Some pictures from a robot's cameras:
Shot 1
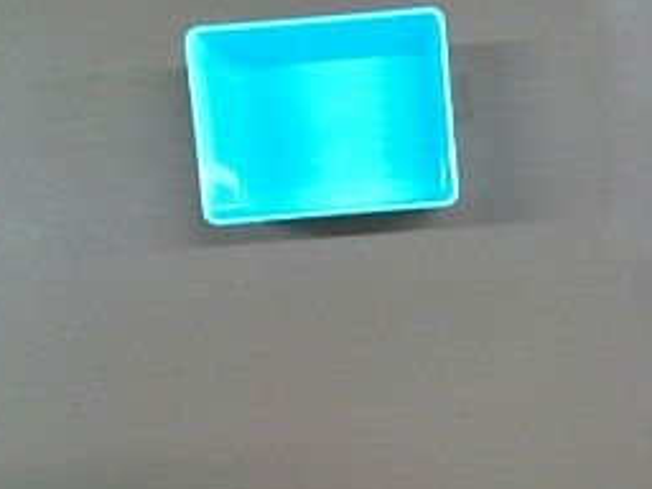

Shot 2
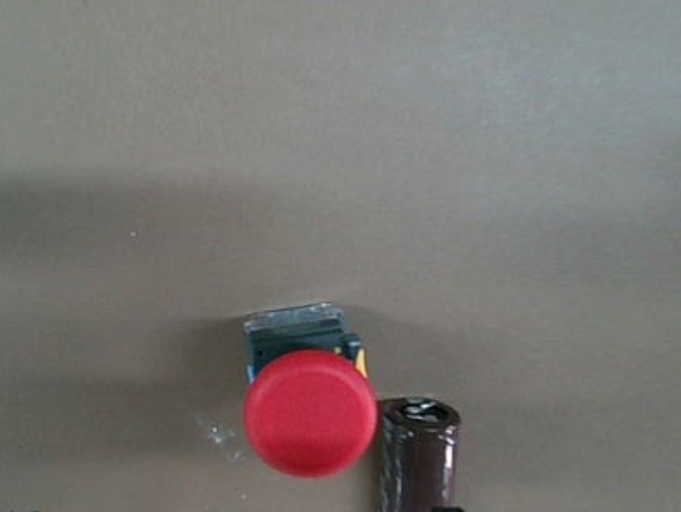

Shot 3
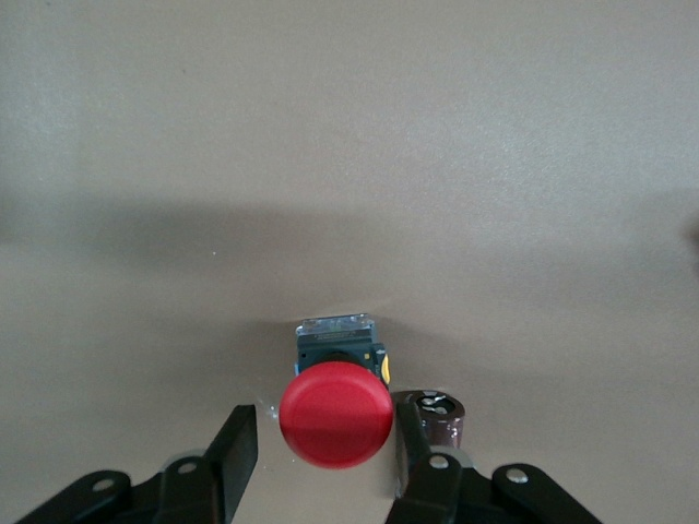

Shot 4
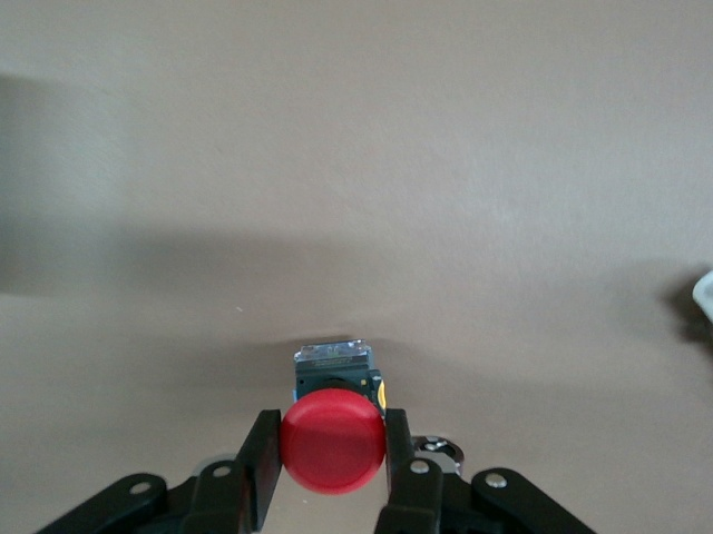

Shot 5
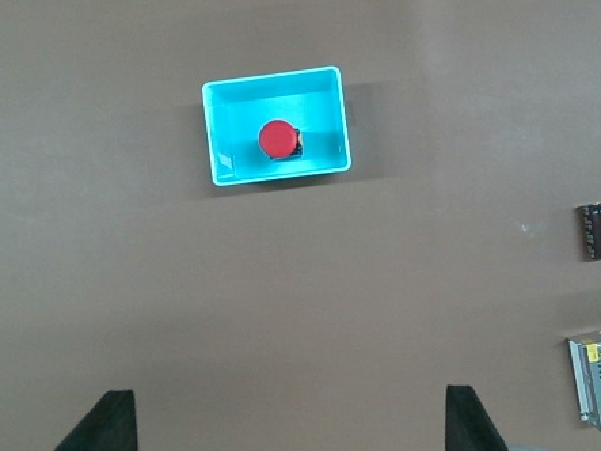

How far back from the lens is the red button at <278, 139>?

I'd estimate 52.9 centimeters.

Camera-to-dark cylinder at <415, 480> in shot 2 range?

It's about 24.9 centimeters away.

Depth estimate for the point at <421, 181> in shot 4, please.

Looks like 22.8 centimeters.

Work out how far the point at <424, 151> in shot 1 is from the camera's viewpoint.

The camera is 62.8 centimeters from the point at <424, 151> in shot 1.

